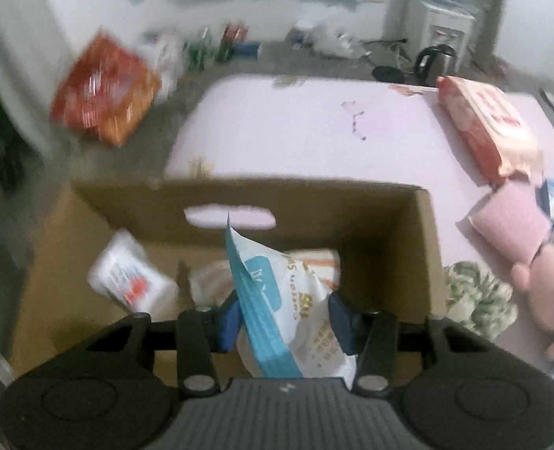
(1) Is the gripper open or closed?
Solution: The gripper is partly open, with its fingers apart around an item.
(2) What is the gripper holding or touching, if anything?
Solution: A white and light blue packet
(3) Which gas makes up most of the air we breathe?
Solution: Nitrogen
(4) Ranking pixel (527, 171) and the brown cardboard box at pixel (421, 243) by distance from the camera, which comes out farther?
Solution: pixel (527, 171)
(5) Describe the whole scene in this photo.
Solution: A brown cardboard box with a few items inside sits on a pale surface, seen from above. Pink and pale green items lie to the right of the box, and a red packet and other clutter are blurred in the background. Dark gripper parts show along the bottom edge.
